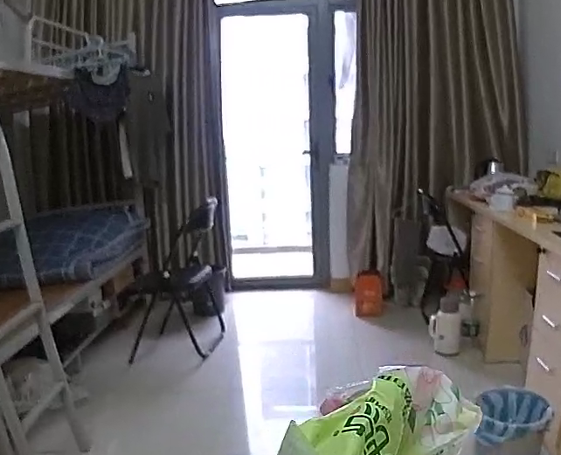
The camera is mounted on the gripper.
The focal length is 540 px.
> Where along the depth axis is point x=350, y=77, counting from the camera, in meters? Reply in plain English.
Point x=350, y=77 sits 3.53 metres from the camera.
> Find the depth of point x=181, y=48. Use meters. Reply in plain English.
The range from the camera to point x=181, y=48 is 3.45 metres.
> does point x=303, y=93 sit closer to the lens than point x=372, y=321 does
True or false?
false
